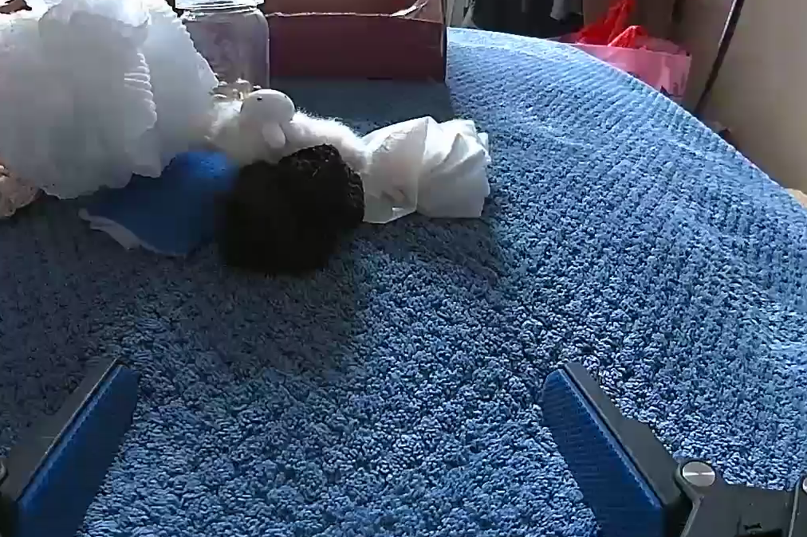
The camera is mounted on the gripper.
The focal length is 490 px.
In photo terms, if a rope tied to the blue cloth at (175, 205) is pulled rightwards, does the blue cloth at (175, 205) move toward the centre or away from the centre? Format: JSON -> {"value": "toward the centre"}
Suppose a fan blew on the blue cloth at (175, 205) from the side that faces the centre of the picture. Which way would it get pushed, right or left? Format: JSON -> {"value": "left"}
